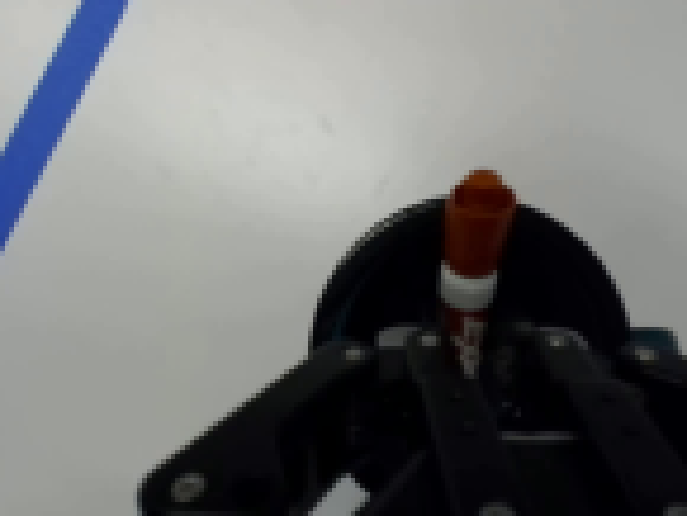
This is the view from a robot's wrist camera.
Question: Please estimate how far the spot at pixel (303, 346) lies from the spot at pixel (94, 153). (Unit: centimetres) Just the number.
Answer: 14.4

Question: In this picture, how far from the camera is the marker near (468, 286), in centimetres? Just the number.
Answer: 14.6

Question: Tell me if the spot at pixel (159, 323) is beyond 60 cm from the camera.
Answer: no

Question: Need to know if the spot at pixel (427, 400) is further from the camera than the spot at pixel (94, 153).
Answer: no

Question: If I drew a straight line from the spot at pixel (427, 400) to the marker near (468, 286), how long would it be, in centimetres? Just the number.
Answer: 5.6

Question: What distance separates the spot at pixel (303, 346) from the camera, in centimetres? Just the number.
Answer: 25.2

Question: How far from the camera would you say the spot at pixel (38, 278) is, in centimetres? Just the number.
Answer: 26.3

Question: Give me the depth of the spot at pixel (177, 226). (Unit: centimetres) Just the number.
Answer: 26.4

